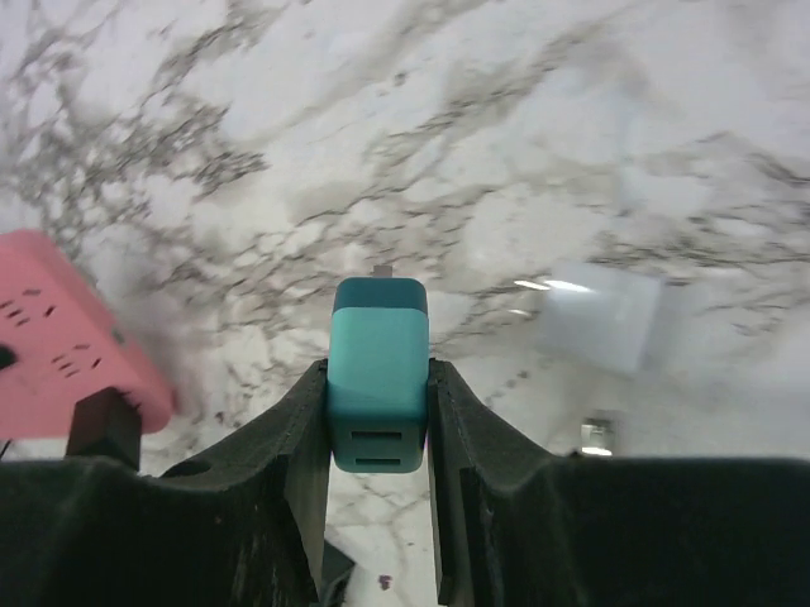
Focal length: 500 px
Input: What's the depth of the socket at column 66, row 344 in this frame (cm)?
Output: 28.7 cm
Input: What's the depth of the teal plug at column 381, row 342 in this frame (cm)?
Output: 12.8 cm
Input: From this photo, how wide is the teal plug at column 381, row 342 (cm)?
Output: 2.5 cm
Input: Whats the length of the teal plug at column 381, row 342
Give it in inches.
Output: 2.1 in
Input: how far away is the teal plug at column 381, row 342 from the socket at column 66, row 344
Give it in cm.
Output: 25.0 cm
